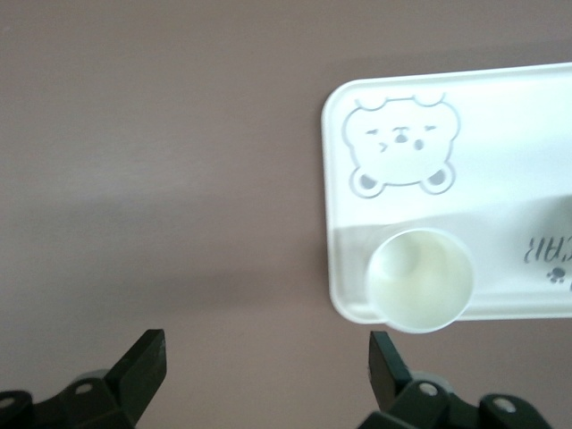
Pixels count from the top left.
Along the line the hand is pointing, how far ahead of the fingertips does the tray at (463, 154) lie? 15.5 cm
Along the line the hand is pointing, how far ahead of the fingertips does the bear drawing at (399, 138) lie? 15.8 cm
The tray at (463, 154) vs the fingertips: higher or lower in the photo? higher
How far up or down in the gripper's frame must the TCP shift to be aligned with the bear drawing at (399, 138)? up by 12.0 cm
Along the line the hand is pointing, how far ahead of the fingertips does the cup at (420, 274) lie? 16.2 cm
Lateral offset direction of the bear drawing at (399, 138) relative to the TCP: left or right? right
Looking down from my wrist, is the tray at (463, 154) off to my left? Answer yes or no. no
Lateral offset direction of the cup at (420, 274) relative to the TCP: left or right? right
